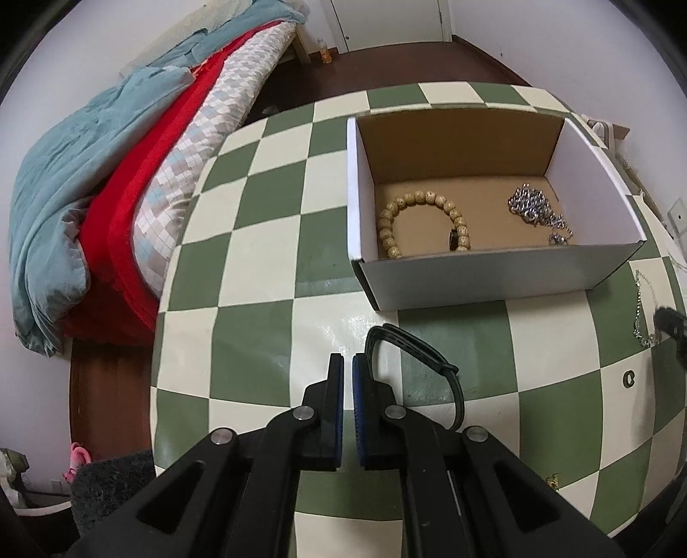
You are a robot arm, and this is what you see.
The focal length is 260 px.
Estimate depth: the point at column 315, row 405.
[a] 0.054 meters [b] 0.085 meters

[b] 0.085 meters

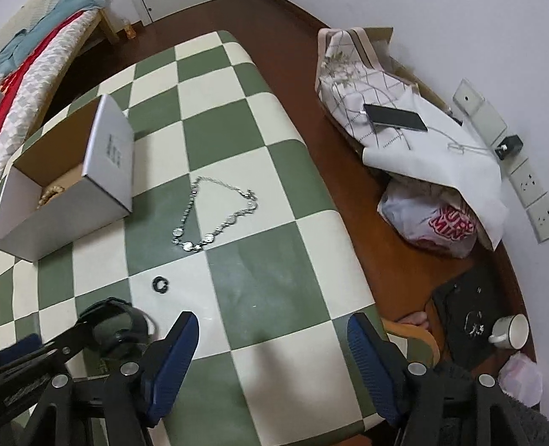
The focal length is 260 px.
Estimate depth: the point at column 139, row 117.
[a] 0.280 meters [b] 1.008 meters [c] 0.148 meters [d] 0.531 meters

[a] 0.280 meters

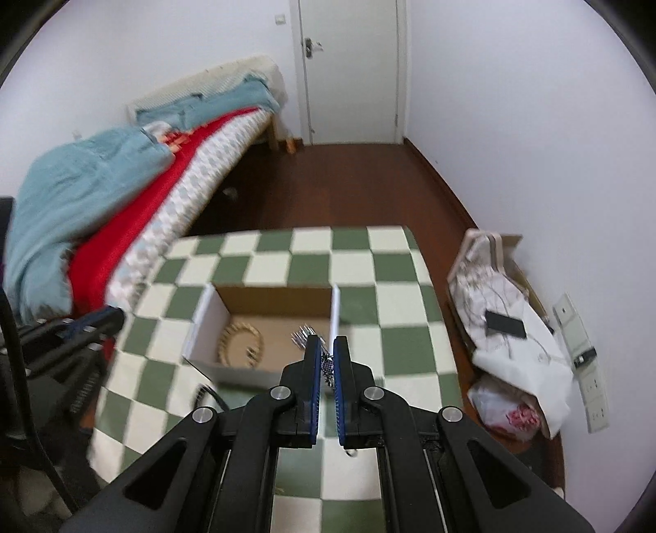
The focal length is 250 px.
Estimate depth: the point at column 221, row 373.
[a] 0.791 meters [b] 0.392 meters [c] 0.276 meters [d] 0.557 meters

[c] 0.276 meters

